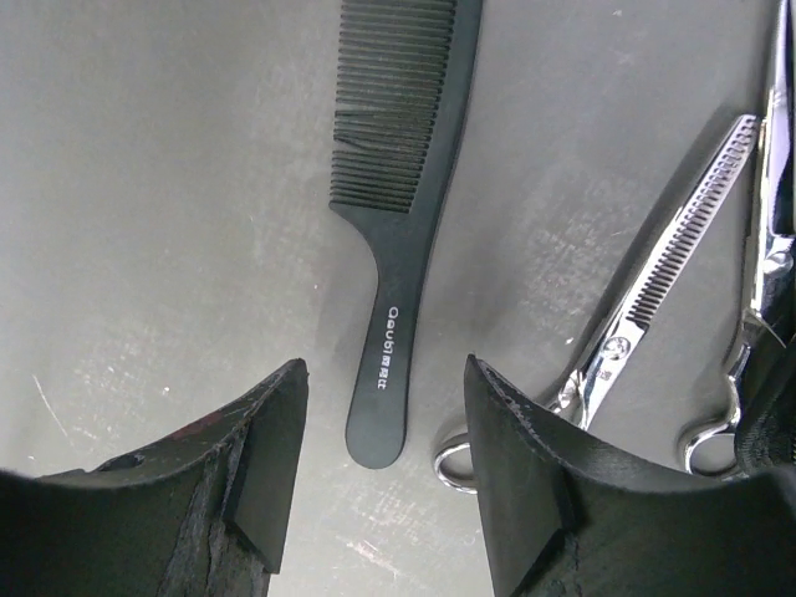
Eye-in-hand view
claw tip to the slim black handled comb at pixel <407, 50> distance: 90 mm
